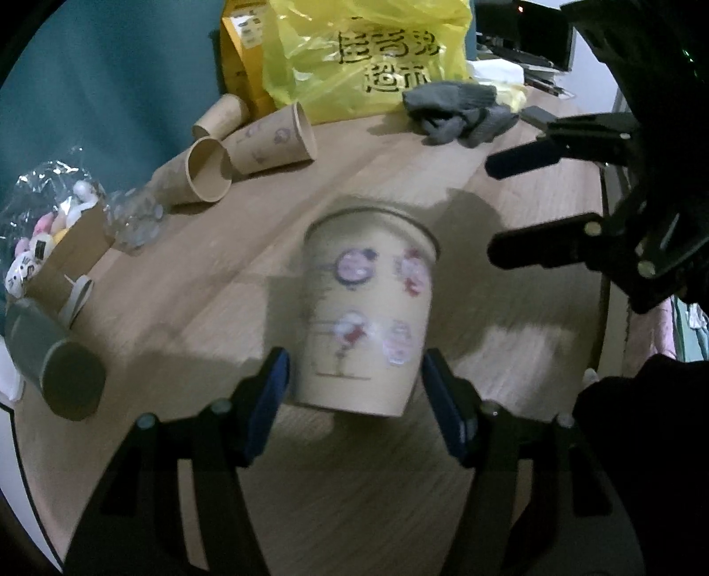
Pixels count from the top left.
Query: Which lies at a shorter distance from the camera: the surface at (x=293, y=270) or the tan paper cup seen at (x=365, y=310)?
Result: the tan paper cup seen at (x=365, y=310)
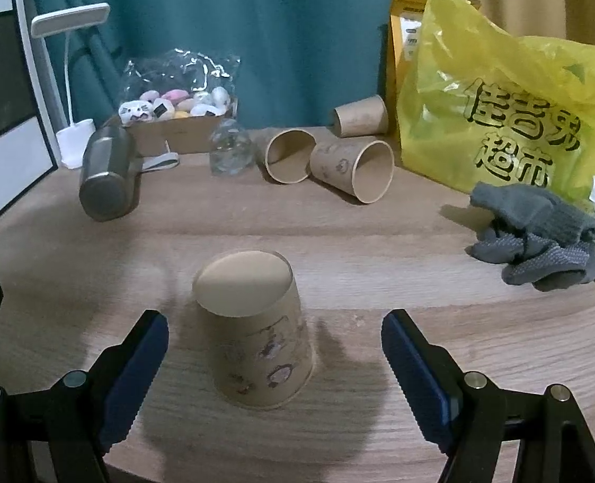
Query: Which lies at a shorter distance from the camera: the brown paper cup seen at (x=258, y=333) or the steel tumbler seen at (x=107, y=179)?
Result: the brown paper cup
